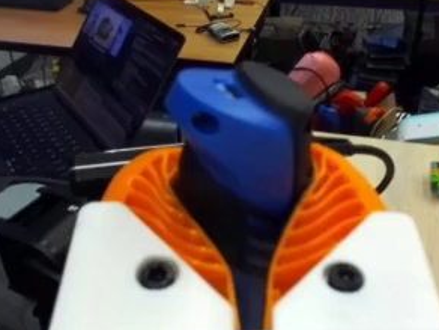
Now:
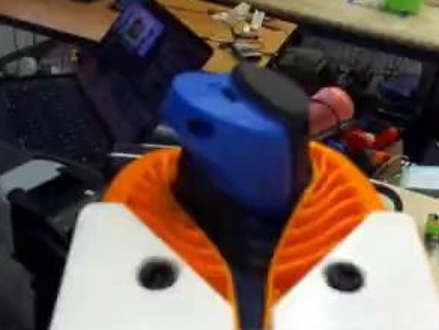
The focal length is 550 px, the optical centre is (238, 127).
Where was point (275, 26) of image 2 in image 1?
[249, 0]
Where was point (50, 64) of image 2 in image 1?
[32, 78]
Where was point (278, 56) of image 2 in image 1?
[257, 30]
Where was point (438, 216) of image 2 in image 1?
out of view
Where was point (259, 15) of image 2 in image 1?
out of view
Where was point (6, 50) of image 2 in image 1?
out of view
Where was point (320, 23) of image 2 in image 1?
out of view
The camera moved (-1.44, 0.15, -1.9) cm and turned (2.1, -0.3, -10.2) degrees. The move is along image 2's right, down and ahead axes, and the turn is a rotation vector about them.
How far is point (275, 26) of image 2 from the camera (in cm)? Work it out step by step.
In image 1: (249, 0)
Lens distortion: small
Without the rotation = (249, 0) rotated by (-2.1, 0.3, 10.2) degrees = (272, 25)
Shift in x = 272 - 275 = -3 px, too small to triangulate
Depth by eye ~ 200.5 cm
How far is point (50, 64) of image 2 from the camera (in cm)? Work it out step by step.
In image 1: (32, 78)
Lens distortion: small
Without the rotation = (32, 78) rotated by (-2.1, 0.3, 10.2) degrees = (46, 63)
Shift in x = 46 - 50 = -4 px, too small to triangulate
Depth by eye ~ 326.2 cm
